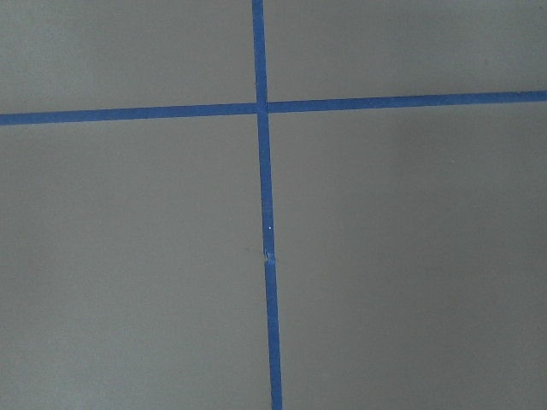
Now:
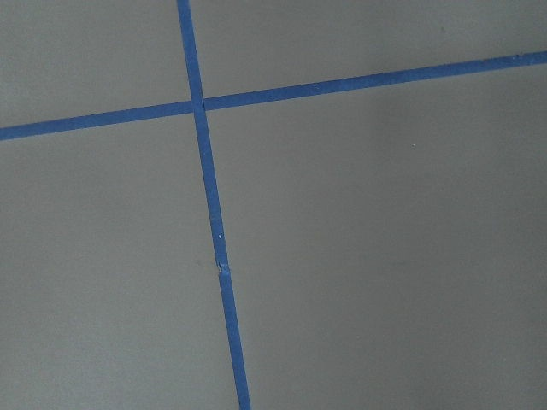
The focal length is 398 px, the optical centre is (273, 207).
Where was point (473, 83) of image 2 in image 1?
[510, 111]
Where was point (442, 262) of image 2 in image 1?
[470, 271]
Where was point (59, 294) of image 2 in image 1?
[116, 267]
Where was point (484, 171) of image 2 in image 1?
[514, 191]
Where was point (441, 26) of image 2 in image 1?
[485, 58]
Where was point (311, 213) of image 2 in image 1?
[354, 215]
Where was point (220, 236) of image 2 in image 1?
[270, 227]
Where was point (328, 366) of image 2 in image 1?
[357, 359]
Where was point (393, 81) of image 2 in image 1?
[438, 103]
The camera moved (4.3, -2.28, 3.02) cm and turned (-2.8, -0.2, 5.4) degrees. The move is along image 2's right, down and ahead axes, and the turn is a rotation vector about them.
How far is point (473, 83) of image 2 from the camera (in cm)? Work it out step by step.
Match in image 1: (510, 111)
Lens distortion: small
Without the rotation = (510, 111) rotated by (2.8, 0.2, -5.4) degrees = (504, 68)
Shift in x = 504 - 473 = 31 px
Pixels from centre = 504 - 273 = 231 px
Depth = (focal length · move right - pixels from centre · move ahead) / shift = (398 · 4.3 - 231 · 3.02) / 31 = (1711.4 - 697.62) / 31 = 1013.78 / 31 = 32.7 cm
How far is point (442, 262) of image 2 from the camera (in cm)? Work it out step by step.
Match in image 1: (470, 271)
Lens distortion: small
Without the rotation = (470, 271) rotated by (2.8, 0.2, -5.4) degrees = (475, 233)
Shift in x = 475 - 442 = 33 px
Pixels from centre = 475 - 273 = 202 px
Depth = (focal length · move right - pixels from centre · move ahead) / shift = (398 · 4.3 - 202 · 3.02) / 33 = (1711.4 - 610.04) / 33 = 1101.36 / 33 = 33.4 cm
